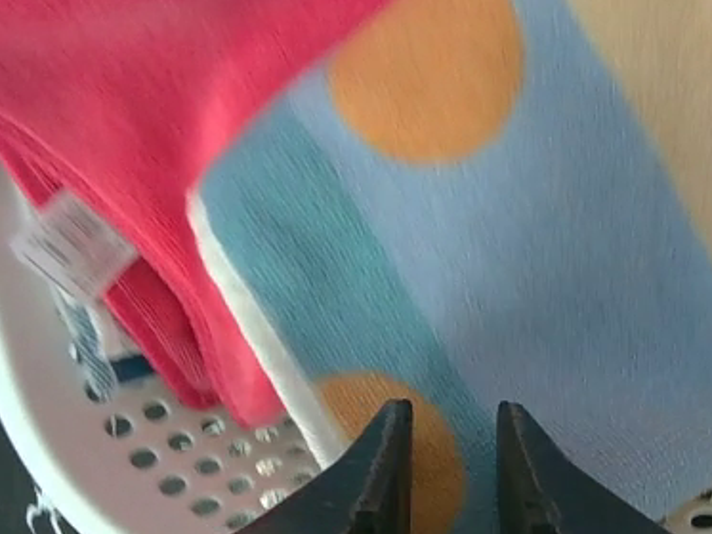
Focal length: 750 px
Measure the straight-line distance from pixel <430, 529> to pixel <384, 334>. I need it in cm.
4.3 cm.

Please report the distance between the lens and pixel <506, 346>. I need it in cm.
15.6 cm.

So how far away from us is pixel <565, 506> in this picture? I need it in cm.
8.7 cm.

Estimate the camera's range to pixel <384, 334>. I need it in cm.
16.3 cm.

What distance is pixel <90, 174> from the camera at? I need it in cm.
20.1 cm.

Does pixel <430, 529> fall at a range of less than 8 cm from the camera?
No.

